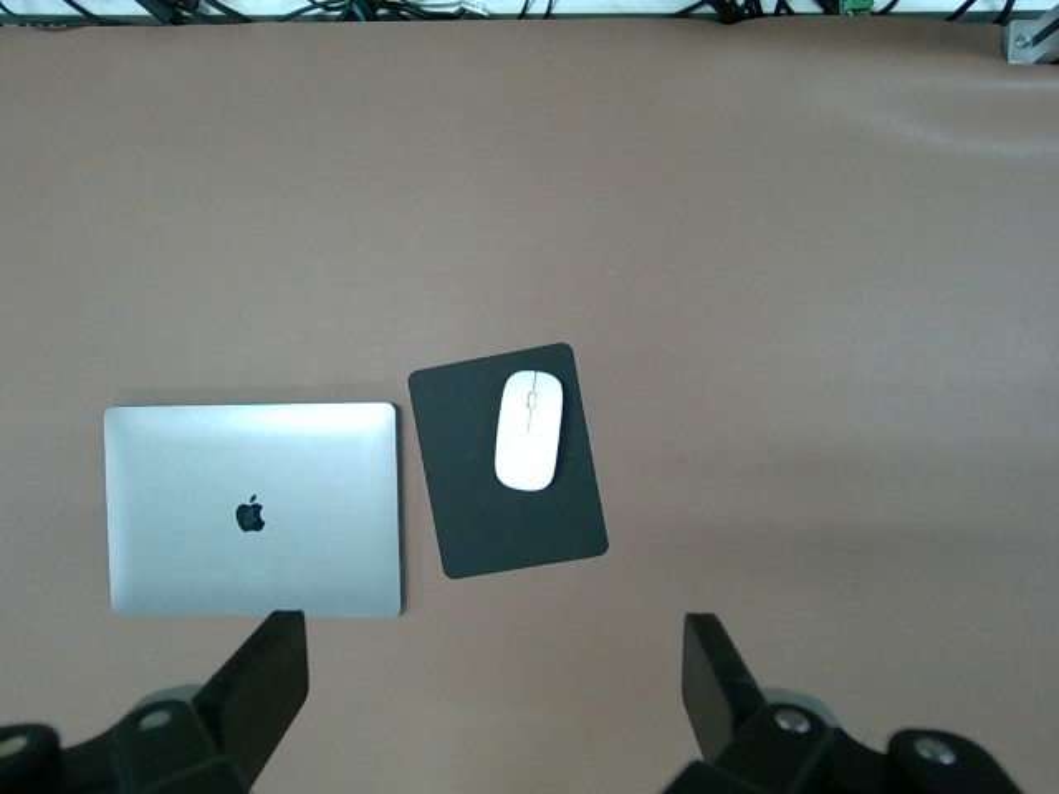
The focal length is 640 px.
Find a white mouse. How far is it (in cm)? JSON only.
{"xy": [531, 404], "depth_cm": 60.4}
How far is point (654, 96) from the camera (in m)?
0.610
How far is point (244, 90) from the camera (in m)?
0.638
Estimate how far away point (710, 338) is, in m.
0.609
